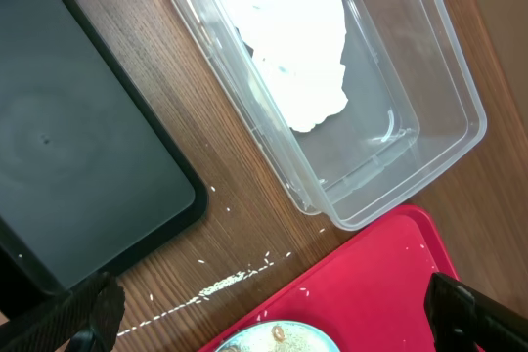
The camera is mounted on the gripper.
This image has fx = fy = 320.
What is the lateral distance, with direction, from the gripper tips to the black tray at (50, 147) (cm)? Leave out the unit. Positive means right. -20.3
i need the depth for the black tray at (50, 147)
Report lengths in cm. Leave out the unit. 28.5
